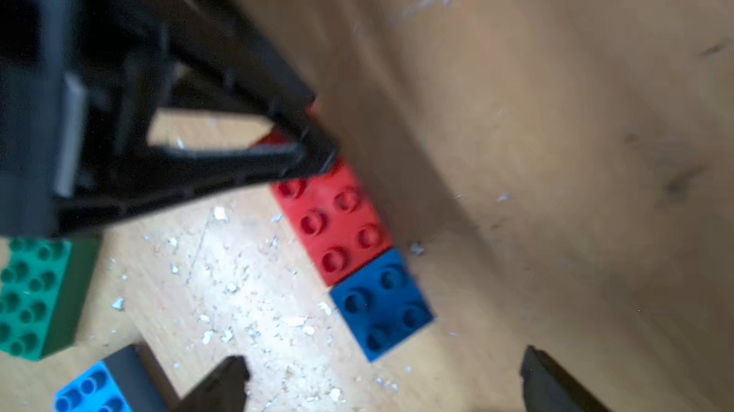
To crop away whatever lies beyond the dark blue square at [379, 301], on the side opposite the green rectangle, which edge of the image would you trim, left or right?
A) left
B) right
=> B
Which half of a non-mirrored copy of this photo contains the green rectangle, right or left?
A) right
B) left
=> B
